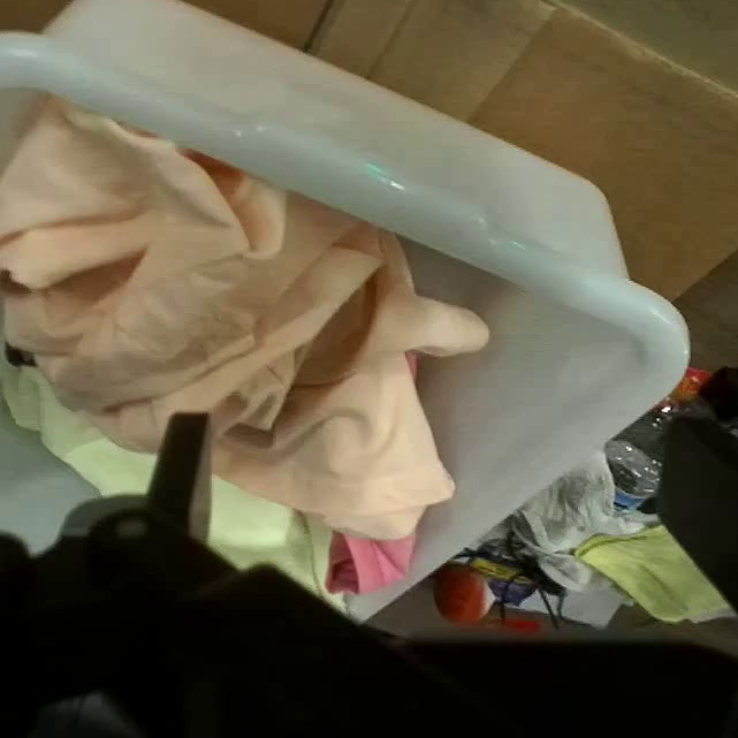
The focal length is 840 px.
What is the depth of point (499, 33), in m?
0.31
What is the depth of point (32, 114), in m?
0.28
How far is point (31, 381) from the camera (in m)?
0.48
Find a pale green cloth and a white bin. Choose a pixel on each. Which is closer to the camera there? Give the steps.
Pale green cloth: at (641, 561), depth: about 98.1 cm
White bin: at (503, 223), depth: about 26.5 cm
Depths: 26.5 < 98.1
Answer: white bin
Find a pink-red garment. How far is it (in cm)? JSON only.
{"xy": [365, 563], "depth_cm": 42.3}
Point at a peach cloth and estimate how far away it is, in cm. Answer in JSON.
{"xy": [212, 298], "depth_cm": 28.3}
